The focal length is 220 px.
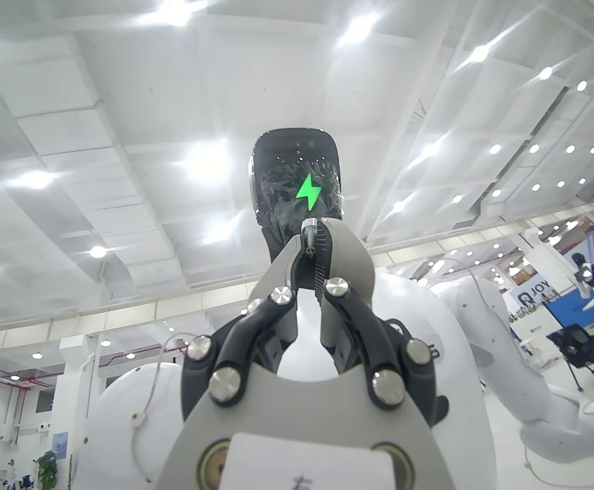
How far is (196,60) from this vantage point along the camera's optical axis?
2852 millimetres

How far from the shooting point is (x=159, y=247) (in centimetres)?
434.7

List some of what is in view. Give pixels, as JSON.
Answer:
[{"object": "screw", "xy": [308, 229]}]

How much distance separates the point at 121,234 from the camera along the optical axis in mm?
4020

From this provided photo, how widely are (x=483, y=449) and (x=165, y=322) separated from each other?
222.41 inches

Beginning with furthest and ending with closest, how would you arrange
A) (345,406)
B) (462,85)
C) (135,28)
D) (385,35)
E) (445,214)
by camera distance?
(445,214)
(462,85)
(385,35)
(135,28)
(345,406)

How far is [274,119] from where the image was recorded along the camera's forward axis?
3476 millimetres

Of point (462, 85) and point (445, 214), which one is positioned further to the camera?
point (445, 214)

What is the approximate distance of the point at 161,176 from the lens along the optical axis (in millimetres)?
3653

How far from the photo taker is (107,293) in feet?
14.810

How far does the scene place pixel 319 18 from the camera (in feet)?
9.061

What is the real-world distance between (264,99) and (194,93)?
100.5cm

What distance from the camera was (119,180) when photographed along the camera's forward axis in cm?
348.7

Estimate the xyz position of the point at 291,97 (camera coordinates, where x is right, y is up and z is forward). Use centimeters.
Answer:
(-17.6, 203.8, 331.4)

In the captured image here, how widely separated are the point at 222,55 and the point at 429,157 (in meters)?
3.872

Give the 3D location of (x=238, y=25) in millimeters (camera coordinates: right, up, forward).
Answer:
(-830, 2631, 2682)

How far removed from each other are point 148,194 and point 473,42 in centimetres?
567.4

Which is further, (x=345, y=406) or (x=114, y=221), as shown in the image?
(x=114, y=221)
